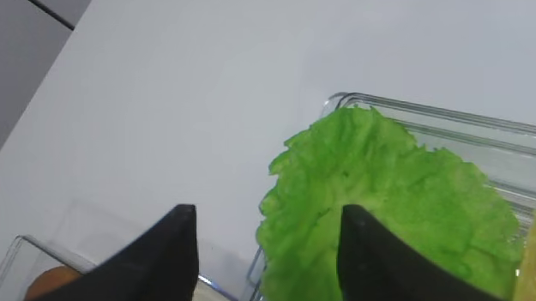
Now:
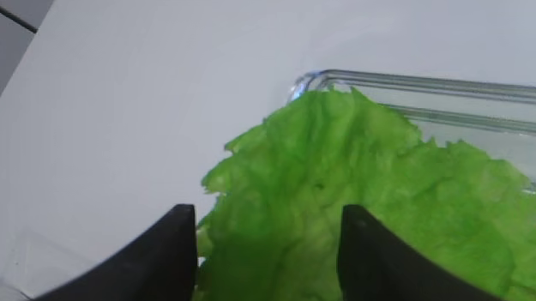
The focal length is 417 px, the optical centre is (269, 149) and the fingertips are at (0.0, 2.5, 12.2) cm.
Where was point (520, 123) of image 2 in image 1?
[483, 139]
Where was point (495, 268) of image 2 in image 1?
[460, 236]
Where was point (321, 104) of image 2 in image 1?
[349, 116]
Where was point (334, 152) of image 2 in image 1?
[357, 150]
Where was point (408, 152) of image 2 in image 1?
[407, 153]
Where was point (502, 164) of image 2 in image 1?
[470, 165]
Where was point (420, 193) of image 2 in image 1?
[413, 183]
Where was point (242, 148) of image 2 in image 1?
[294, 143]
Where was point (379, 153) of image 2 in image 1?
[386, 153]
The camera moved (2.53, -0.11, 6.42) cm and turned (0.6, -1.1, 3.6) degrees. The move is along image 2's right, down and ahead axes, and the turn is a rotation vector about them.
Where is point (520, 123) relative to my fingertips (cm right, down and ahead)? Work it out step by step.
Same point in image 1: (483, 139)
Lens distortion: small
With the camera's turn undone = (483, 139) rotated by (-0.6, 1.1, -3.6) degrees = (492, 129)
Disparity in x = 492 - 520 = -28 px
Pixels from centre = 492 - 269 = 223 px
Depth = (focal length * move right - pixels from centre * move ahead) / disparity = (417 * 2.53 - 223 * 6.42) / (-28) = (1055.01 - 1431.66) / (-28) = -376.65 / (-28) = 13.5 cm
Right of the camera = (x - centre x) * depth / focal length = (520 - 269) * 13.5 / 417 = 8.1 cm
Down from the camera = (y - centre y) * depth / focal length = (123 - 149) * 13.5 / 417 = -0.8 cm
From the fingertips = (right, down, depth) - fingertips = (8.1, -0.8, 13.5) - (0.0, 2.5, 12.2) = (8.1, -3.3, 1.3) cm
Between the fingers? no
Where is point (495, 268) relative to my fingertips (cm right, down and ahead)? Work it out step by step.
Same point in image 1: (460, 236)
Lens distortion: small
With the camera's turn undone = (460, 236) rotated by (-0.6, 1.1, -3.6) degrees = (475, 229)
Disparity in y = 229 - 268 = -39 px
Pixels from centre = 229 - 149 = 80 px
Depth = (focal length * move down - pixels from centre * move ahead) / disparity = (417 * (-0.11) - 80 * 6.42) / (-39) = (-45.87 - 513.6) / (-39) = -559.47 / (-39) = 14.3 cm
Right of the camera = (x - centre x) * depth / focal length = (495 - 269) * 14.3 / 417 = 7.8 cm
Down from the camera = (y - centre y) * depth / focal length = (268 - 149) * 14.3 / 417 = 4.1 cm
From the fingertips = (right, down, depth) - fingertips = (7.8, 4.1, 14.3) - (0.0, 2.5, 12.2) = (7.8, 1.6, 2.1) cm
Between the fingers? no
